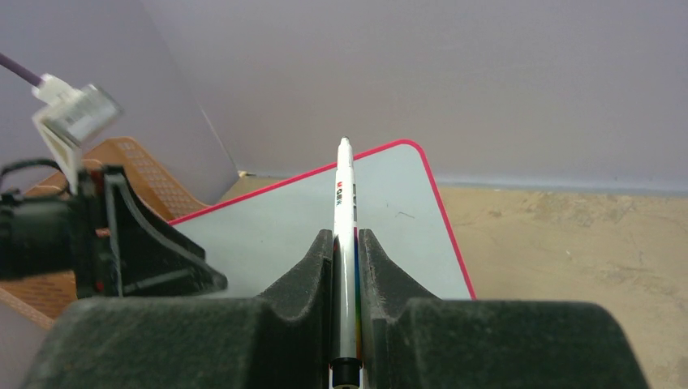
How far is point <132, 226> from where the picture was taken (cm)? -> 24.3 cm
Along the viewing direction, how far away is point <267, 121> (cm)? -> 86.7 cm
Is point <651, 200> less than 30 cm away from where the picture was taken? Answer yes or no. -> no
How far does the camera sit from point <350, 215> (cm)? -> 15.1 cm
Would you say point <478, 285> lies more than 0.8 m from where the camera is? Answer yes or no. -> no
